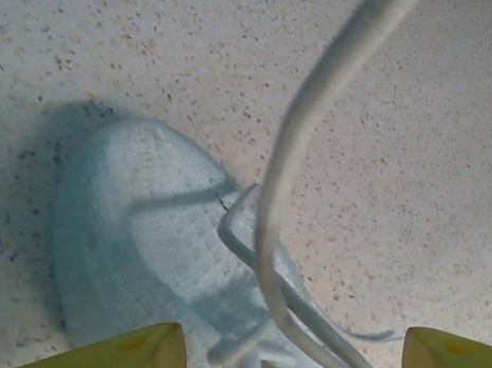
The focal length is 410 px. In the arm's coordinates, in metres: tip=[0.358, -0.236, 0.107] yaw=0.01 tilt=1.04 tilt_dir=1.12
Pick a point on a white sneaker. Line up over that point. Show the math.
White sneaker: at (143, 259)
Going straight down, the gripper lands at: (197, 354)
Offset right in the image: about -0.018 m
Offset up in the image: about 0.030 m
Image right, in the arm's axes = (cos(yaw), sin(yaw)) = (cos(0.01), sin(0.01)) = (1.000, 0.010)
Image up, in the arm's axes = (-sin(yaw), cos(yaw)) = (-0.010, 1.000)
Move = offset right * image right + offset up * image up = -0.018 * (1.000, 0.010) + 0.030 * (-0.010, 1.000) = (-0.018, 0.030) m
Goal = tip + move = (0.358, -0.236) + (-0.018, 0.030) = (0.340, -0.206) m
Distance to move = sqrt((-0.018)^2 + 0.030^2) = 0.035 m
Lined up before moving (within 0.02 m)? 0.035 >= 0.02, so no
